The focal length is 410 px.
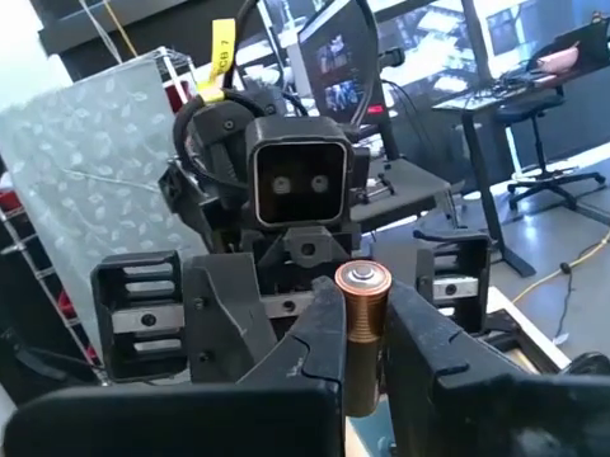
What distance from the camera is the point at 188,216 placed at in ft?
1.819

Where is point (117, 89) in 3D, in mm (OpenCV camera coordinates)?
(-947, -705, 2115)

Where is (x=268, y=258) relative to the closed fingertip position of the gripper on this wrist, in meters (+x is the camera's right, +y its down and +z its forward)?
(-0.032, -0.005, 0.082)

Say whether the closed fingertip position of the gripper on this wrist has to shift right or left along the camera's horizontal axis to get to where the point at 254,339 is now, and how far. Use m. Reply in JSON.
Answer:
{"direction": "left", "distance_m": 0.032}

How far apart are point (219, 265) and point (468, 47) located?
3.744 m

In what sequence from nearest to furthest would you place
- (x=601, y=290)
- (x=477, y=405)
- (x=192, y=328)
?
(x=477, y=405) → (x=192, y=328) → (x=601, y=290)

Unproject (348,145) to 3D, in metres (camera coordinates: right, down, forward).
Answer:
(0.021, -0.039, 0.191)

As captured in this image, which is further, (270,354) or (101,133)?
(101,133)

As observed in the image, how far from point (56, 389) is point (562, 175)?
3.457 meters

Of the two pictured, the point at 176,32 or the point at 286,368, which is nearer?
the point at 286,368

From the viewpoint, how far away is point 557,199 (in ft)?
9.819

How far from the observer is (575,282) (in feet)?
6.695

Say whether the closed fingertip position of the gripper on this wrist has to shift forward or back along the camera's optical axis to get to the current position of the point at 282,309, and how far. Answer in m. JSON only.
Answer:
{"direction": "forward", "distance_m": 0.077}

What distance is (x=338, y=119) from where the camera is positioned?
1.262 metres

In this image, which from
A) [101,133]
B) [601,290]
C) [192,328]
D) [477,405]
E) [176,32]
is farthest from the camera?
[176,32]

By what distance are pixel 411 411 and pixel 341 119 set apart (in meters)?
1.229

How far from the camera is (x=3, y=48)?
10.082ft

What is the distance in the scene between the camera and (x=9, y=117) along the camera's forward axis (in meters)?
2.174

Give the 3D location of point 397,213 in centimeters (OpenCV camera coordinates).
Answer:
(23.5, -3.7, 103.9)

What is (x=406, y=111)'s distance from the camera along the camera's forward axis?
11.172 feet

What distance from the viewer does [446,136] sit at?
3404mm

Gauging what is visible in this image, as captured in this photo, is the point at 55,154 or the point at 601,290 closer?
the point at 601,290

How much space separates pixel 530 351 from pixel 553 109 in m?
3.280

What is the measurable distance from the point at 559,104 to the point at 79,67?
3.788 metres

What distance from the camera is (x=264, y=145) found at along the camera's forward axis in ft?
0.605

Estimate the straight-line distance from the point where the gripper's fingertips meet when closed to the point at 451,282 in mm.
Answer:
108

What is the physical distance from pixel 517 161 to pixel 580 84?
73.5cm
